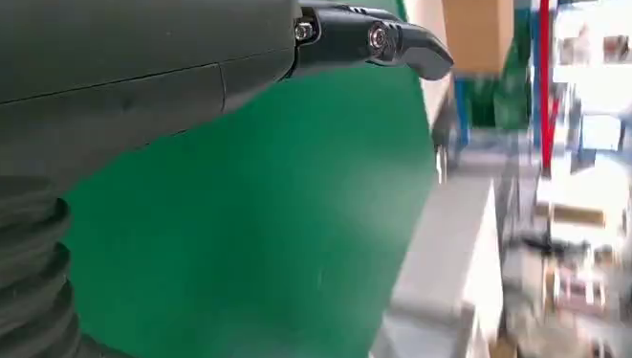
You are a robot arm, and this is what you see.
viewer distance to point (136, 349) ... 30 cm
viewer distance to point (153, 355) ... 32 cm
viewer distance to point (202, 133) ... 34 cm
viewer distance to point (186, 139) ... 32 cm
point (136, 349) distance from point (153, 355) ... 2 cm
